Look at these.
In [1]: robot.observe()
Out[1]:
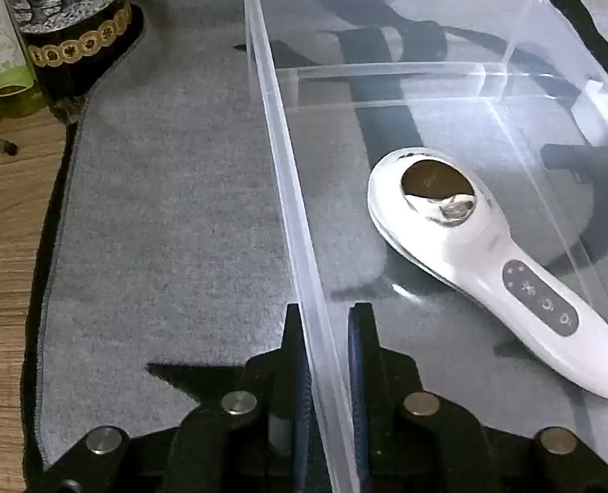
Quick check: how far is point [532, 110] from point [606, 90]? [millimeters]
63 mm.
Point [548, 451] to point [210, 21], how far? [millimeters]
289 mm.
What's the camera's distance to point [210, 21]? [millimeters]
259 mm.
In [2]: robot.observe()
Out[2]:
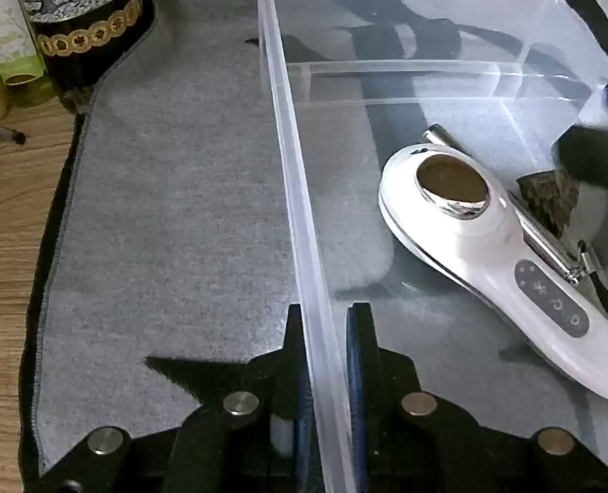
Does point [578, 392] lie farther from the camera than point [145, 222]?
No.
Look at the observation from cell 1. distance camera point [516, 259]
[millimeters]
166 mm.
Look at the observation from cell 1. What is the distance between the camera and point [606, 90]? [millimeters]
162 mm.
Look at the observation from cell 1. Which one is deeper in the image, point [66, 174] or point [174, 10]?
Point [174, 10].
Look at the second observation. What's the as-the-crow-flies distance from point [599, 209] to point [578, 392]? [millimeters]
107 mm.
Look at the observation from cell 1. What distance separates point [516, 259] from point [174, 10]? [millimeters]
251 mm.
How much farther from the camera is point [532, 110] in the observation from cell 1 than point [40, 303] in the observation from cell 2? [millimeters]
44 mm.
